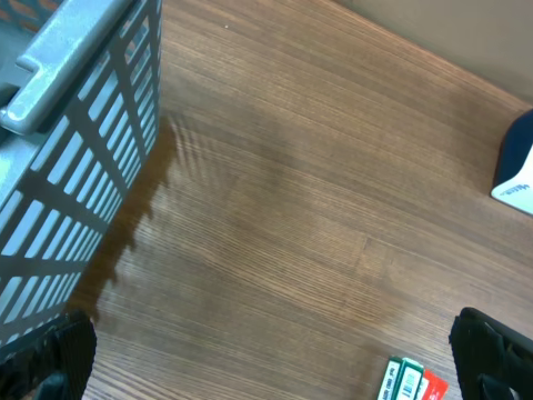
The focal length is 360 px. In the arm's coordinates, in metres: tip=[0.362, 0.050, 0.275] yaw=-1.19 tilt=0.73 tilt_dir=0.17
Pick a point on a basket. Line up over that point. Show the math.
Basket: pixel (41, 71)
Spot straight below the gripper: (222, 302)
Offset right in the image ≈ -0.070 m
Offset up in the image ≈ 0.073 m
Image right, in the arm's axes = (cos(yaw), sin(yaw)) = (cos(-1.19), sin(-1.19)) = (0.372, -0.928)
Image up, in the arm's axes = (-sin(yaw), cos(yaw)) = (0.928, 0.372)
Move = offset right * image right + offset up * image up = -0.070 * (0.372, -0.928) + 0.073 * (0.928, 0.372) = (0.042, 0.092) m
New position = tip + move = (0.362, 0.050) + (0.042, 0.092) = (0.404, 0.142) m
Length of the move = sqrt(0.042^2 + 0.092^2) = 0.101 m
Lined up already (within 0.02 m)? 0.101 >= 0.02, so no
